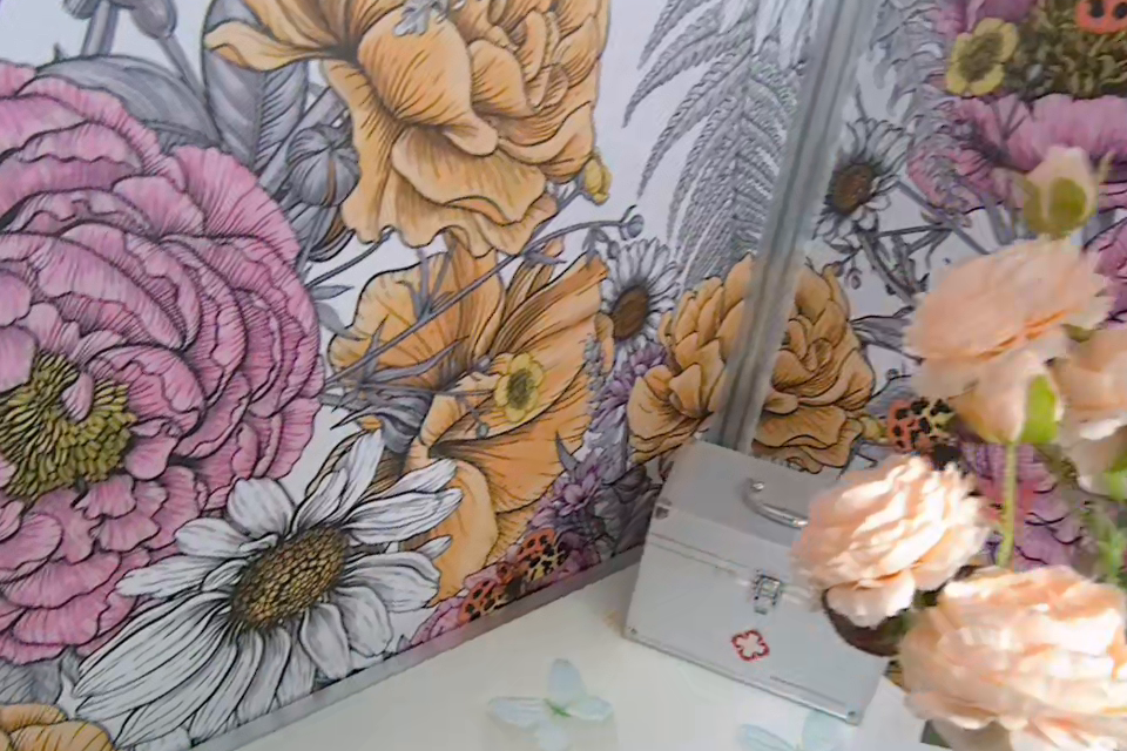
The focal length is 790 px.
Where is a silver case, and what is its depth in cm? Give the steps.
Pixel: (719, 588)
Endpoints: (738, 679), (810, 476)
Span in pixels = sqrt((810 - 738)**2 + (679 - 476)**2) = 215 px
Actual span ~ 21.4 cm
Depth = focal length * actual span / span in pixels = 790 * 21.4 / 215 = 78.6 cm
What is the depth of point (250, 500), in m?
0.607
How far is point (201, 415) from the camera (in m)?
0.548
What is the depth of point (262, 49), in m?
0.470
